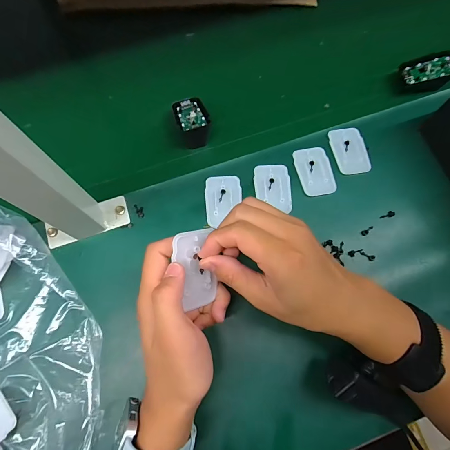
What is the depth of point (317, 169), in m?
0.378
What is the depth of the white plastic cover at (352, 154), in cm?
39.1
